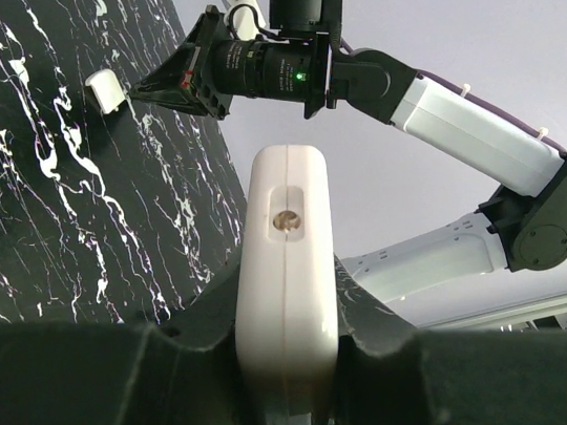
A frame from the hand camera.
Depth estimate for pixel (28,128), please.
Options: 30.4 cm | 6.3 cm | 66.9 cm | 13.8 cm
30.4 cm
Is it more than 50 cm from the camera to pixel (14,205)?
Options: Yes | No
No
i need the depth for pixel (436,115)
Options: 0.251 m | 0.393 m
0.393 m
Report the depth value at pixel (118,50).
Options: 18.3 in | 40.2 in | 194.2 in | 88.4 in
18.3 in
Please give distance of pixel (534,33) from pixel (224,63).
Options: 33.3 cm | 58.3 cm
58.3 cm
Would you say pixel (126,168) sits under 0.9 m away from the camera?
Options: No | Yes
Yes
